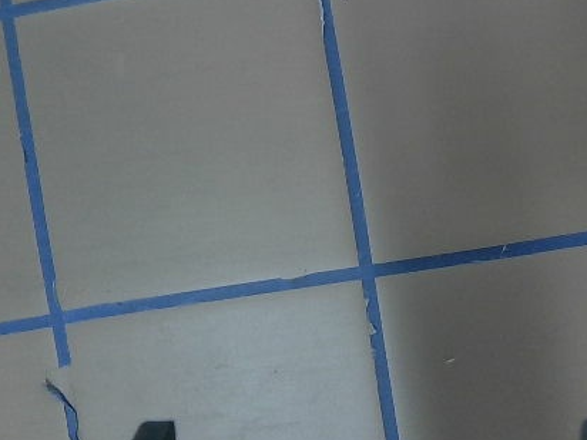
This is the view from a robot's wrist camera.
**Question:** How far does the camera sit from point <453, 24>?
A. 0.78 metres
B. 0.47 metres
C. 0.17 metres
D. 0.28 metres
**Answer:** B.

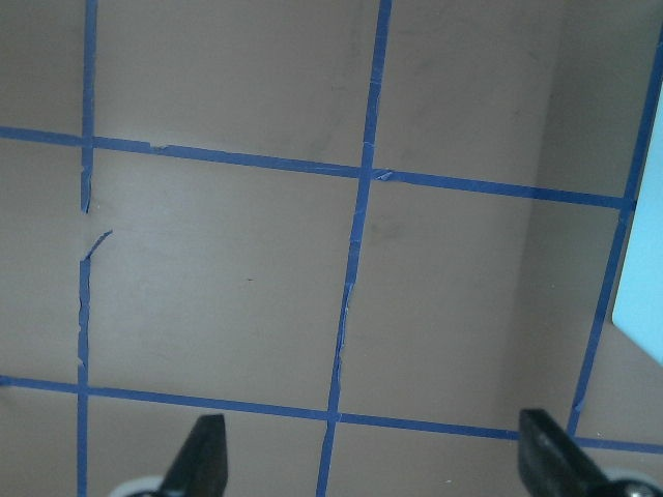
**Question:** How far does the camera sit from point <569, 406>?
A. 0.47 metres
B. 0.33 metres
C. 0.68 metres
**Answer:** A.

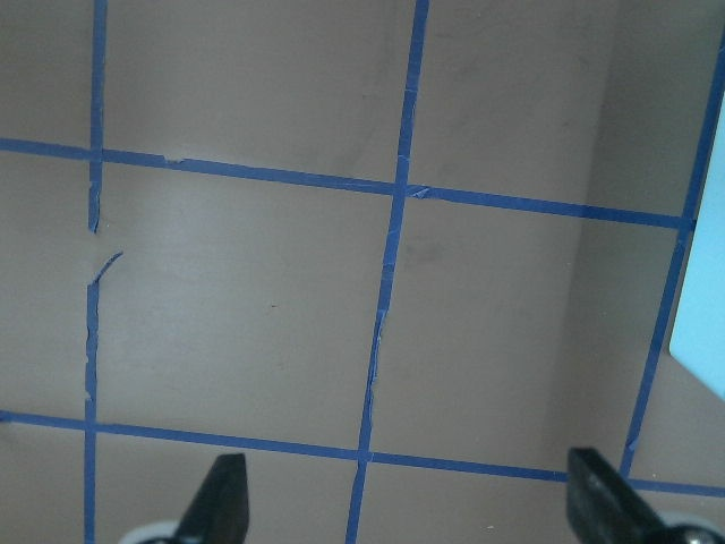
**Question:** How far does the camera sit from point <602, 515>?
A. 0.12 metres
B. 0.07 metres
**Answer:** A.

